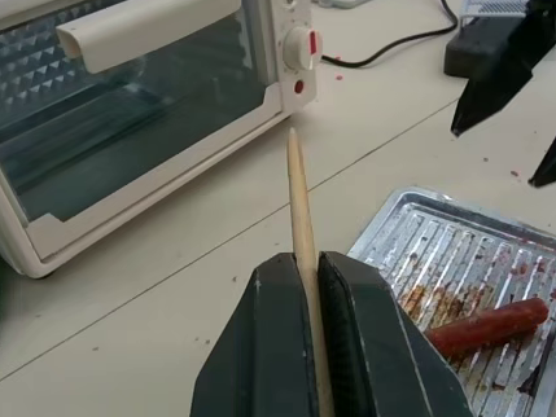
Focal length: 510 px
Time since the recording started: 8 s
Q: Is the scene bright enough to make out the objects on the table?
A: Yes, it's well lit.
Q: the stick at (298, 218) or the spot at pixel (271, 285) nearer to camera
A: the spot at pixel (271, 285)
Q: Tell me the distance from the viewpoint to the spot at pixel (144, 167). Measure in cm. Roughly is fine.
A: 38 centimeters
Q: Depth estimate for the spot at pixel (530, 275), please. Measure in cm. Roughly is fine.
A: 32 centimeters
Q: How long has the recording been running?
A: 8 seconds
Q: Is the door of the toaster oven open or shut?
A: The toaster oven's door is shut.
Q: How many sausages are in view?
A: There is one sausage in view.
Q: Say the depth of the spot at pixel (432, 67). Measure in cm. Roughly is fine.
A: 61 centimeters
